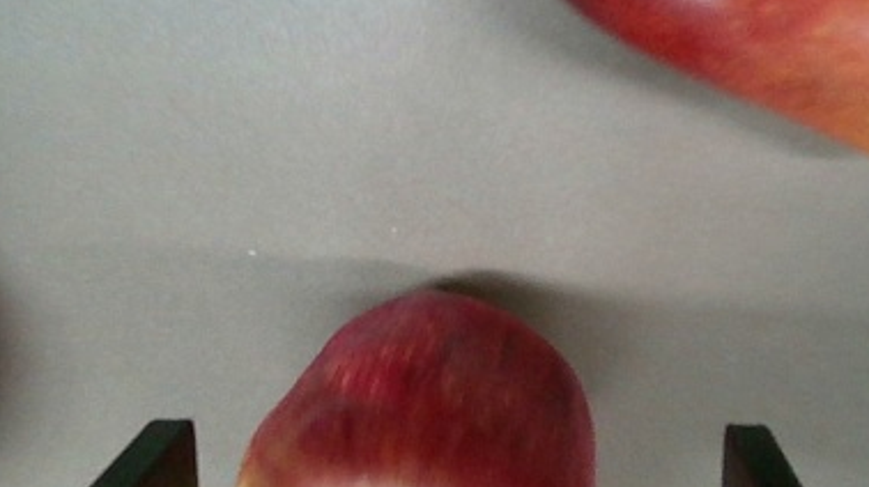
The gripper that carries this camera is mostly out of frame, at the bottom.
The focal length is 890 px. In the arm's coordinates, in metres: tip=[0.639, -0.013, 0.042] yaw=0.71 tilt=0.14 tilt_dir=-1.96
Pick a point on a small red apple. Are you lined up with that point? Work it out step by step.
Small red apple: at (417, 481)
Going straight down, the gripper lands at: (459, 472)
Offset right in the picture ≈ -0.004 m
Offset up in the picture ≈ 0.007 m
Picture right, in the arm's axes = (cos(yaw), sin(yaw)) = (cos(0.71), sin(0.71)) = (0.758, 0.652)
Picture up, in the arm's axes = (-sin(yaw), cos(yaw)) = (-0.652, 0.758)
Move = offset right × picture right + offset up × picture up = -0.004 × (0.758, 0.652) + 0.007 × (-0.652, 0.758) = (-0.008, 0.003) m
New position = tip + move = (0.639, -0.013) + (-0.008, 0.003) = (0.631, -0.010) m
Length of the move = √((-0.008)² + 0.003²) = 0.009 m
Lined up (within 0.02 m)? 0.009 < 0.02, so yes
